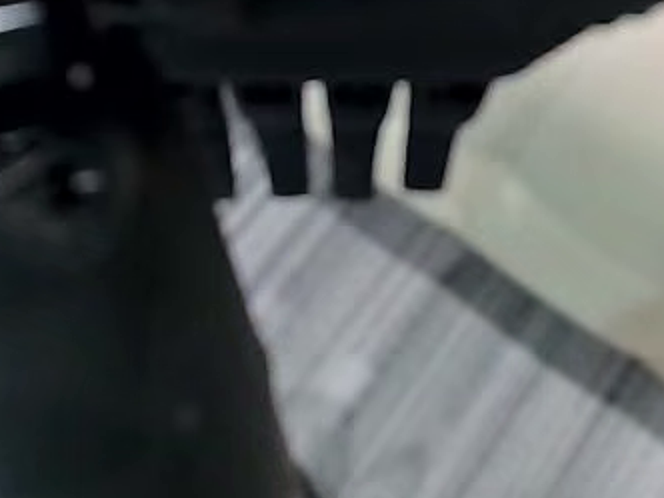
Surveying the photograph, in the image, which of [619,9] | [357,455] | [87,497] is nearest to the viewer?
[619,9]

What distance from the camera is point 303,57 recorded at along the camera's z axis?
65mm

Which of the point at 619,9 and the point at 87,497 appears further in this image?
the point at 87,497

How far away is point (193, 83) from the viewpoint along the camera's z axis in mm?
71

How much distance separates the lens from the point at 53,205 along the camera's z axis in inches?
2.47

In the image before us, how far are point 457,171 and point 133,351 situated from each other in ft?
1.04

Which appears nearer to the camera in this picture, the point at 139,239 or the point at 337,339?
the point at 139,239

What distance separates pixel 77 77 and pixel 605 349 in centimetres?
58.1

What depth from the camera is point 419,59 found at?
0.06 metres

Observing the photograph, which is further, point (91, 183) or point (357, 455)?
point (357, 455)

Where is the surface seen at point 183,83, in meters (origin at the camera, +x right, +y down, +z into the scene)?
(-0.018, -0.020, 0.071)

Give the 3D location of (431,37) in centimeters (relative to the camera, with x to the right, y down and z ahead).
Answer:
(1.0, -2.2, 6.1)

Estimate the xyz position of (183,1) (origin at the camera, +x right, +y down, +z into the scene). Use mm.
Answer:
(-14, -24, 57)

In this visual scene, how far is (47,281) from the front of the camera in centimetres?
6.5

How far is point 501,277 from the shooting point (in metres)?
0.58

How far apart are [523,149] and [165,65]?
268 mm

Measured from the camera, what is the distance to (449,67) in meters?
0.07

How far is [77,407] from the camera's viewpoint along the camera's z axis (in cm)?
7.4

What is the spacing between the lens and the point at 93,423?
0.07 metres

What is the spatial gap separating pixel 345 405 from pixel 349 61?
21.08 inches

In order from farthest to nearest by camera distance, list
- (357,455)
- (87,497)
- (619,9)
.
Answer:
(357,455)
(87,497)
(619,9)

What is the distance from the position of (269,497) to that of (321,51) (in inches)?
2.73
